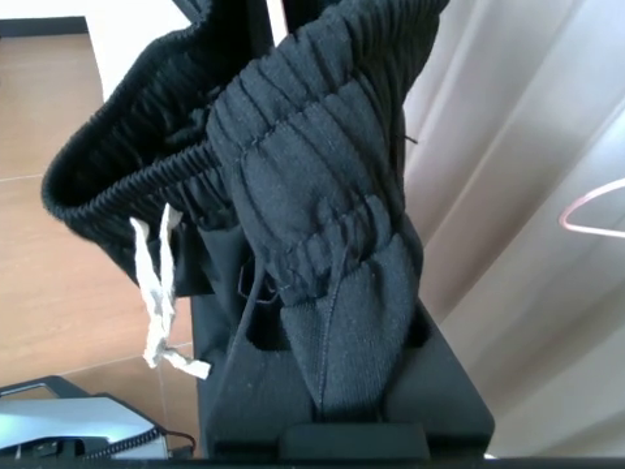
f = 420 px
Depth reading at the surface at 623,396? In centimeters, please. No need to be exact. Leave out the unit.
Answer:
76
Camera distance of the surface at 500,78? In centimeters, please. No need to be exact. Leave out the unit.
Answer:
81
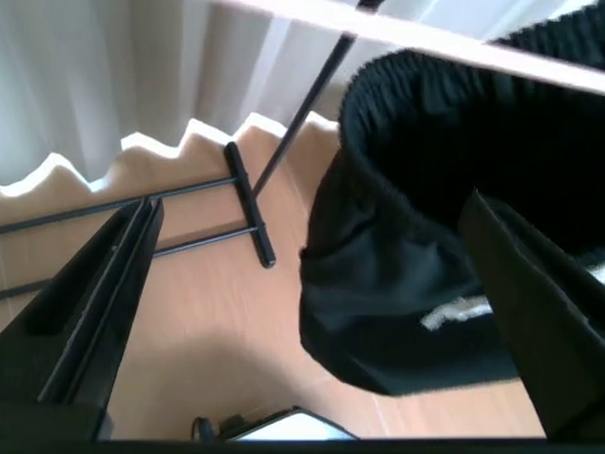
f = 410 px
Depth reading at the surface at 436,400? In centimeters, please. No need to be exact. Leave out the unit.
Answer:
124
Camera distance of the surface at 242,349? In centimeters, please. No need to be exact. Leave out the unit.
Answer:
111
